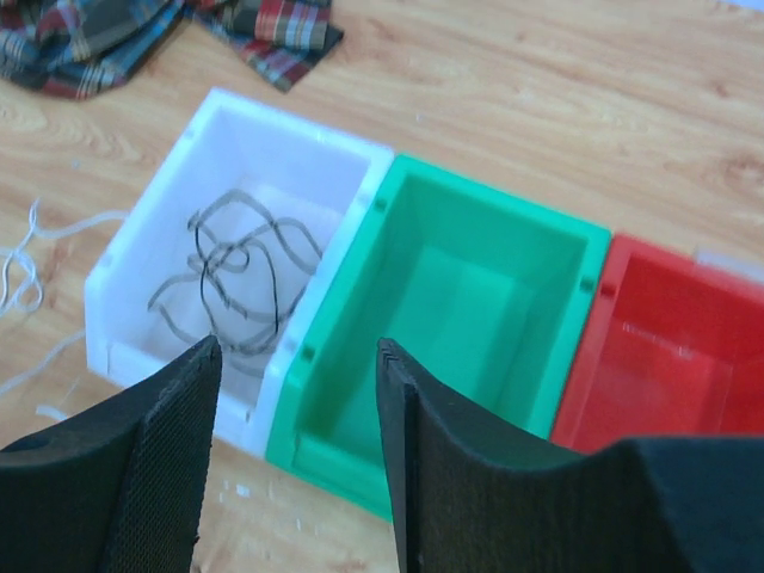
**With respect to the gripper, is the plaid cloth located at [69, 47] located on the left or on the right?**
left

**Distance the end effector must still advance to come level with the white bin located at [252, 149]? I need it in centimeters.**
20.4 centimeters

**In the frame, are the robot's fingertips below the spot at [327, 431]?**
no

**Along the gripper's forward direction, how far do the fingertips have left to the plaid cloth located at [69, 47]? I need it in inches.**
12.3 inches

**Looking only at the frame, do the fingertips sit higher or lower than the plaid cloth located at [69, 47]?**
lower

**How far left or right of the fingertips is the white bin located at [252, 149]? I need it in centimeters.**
3.9 centimeters to the left

